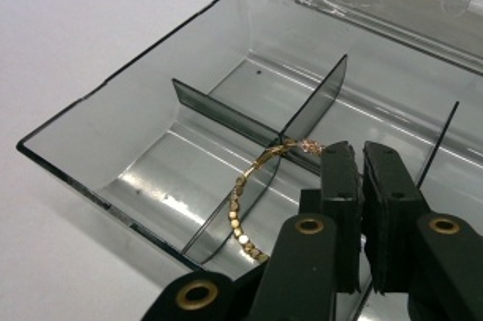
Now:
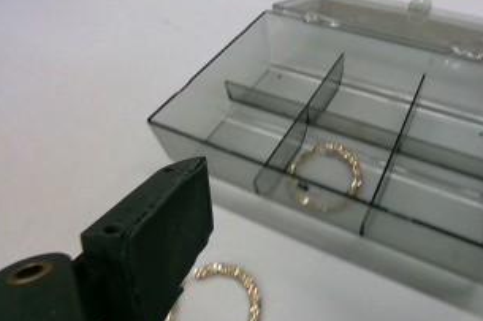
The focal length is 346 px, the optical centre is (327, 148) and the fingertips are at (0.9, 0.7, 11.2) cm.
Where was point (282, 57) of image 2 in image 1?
[266, 46]
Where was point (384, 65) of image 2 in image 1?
[401, 78]
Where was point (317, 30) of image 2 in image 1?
[314, 16]
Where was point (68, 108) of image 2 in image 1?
out of view
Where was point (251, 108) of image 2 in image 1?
[208, 119]
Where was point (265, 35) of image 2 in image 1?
[242, 13]
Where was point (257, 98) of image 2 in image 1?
[215, 110]
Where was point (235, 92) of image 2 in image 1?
[186, 95]
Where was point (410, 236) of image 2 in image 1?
out of view
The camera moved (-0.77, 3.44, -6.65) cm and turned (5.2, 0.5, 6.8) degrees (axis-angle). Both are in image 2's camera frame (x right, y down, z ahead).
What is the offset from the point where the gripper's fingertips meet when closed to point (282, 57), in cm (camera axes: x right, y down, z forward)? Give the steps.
Same point in image 1: (266, 46)
Lens distortion: small
Without the rotation = (266, 46) rotated by (-5.2, -0.5, -6.8) degrees = (255, 87)
Shift in y = 87 - 57 = 30 px
Pixels from centre = 87 - 148 = -61 px
Depth = (focal length × move down - pixels from centre × move ahead) / shift = (346 × 3.44 - (-61) × (-6.65)) / 30 = (1190.24 - 405.65) / 30 = 784.59 / 30 = 26.2 cm
Right of the camera = (x - centre x) × depth / focal length = (282 - 327) × 26.2 / 346 = -3.4 cm
Down from the camera = (y - centre y) × depth / focal length = (57 - 148) × 26.2 / 346 = -6.9 cm
From the fingertips = (right, down, depth) - fingertips = (-3.4, -6.9, 26.2) - (0.9, 0.7, 11.2) = (-4.3, -7.6, 15.0) cm
If I closed now, would that point be between the fingertips? no
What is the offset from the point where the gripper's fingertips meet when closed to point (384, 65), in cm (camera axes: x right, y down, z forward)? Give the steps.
Same point in image 1: (401, 78)
Lens distortion: small
Without the rotation = (401, 78) rotated by (-5.2, -0.5, -6.8) degrees = (390, 102)
Shift in y = 102 - 65 = 37 px
Pixels from centre = 102 - 148 = -46 px
Depth = (focal length × move down - pixels from centre × move ahead) / shift = (346 × 3.44 - (-46) × (-6.65)) / 37 = (1190.24 - 305.9) / 37 = 884.34 / 37 = 23.9 cm
Right of the camera = (x - centre x) × depth / focal length = (384 - 327) × 23.9 / 346 = 3.9 cm
Down from the camera = (y - centre y) × depth / focal length = (65 - 148) × 23.9 / 346 = -5.7 cm
From the fingertips = (right, down, depth) - fingertips = (3.9, -5.7, 23.9) - (0.9, 0.7, 11.2) = (3.0, -6.4, 12.7) cm
If I closed now, would that point be between the fingertips? no
